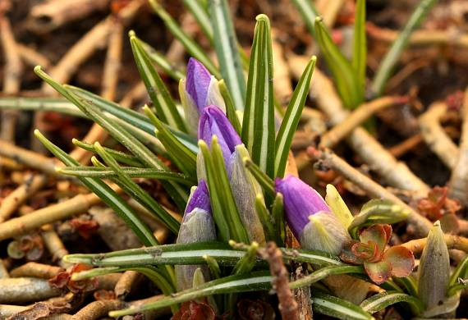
Determine the length of the crocus at (233,166). Use millimetres. Return JSON. Answer: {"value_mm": 42}
30 mm wide hole, the purple petal at (299,202) pass or not
Return JSON. Answer: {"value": true}
Length of the narrow grass-like leaf at (192,257) (longest side) in millimetres? Return JSON. Answer: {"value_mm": 76}
What width must the gripper clear to close on the crocus at (233,166) in millimetres? Return JSON. Answer: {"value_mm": 15}
